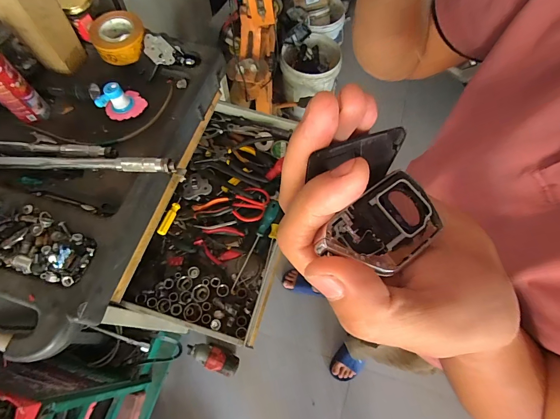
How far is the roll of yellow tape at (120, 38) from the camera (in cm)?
74.2
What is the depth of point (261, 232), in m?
0.751
